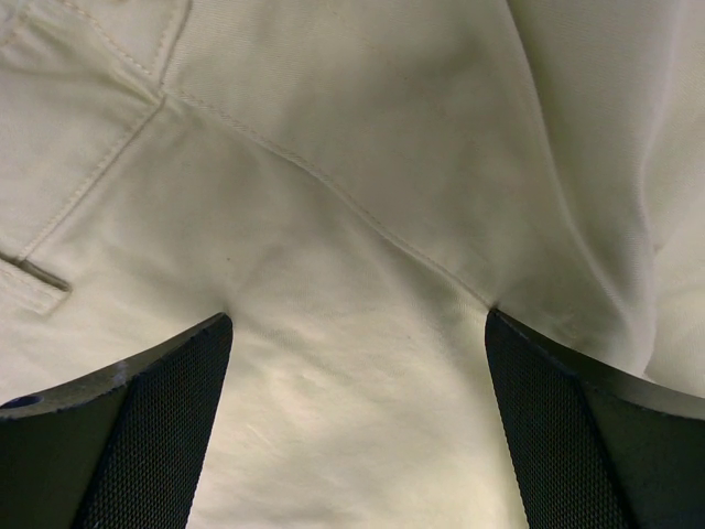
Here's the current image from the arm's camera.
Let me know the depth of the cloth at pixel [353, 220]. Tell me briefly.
From the lens, the cloth at pixel [353, 220] is about 13.2 centimetres away.
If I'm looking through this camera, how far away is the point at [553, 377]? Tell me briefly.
Relative to the camera, the point at [553, 377] sits at a depth of 9.6 centimetres.
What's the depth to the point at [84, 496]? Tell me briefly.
The depth of the point at [84, 496] is 7.2 centimetres.
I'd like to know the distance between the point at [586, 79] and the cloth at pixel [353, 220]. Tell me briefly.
The point at [586, 79] and the cloth at pixel [353, 220] are 7.2 centimetres apart.
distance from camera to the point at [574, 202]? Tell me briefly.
The distance between the lens and the point at [574, 202] is 12.3 centimetres.
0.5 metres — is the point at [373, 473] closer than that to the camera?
yes
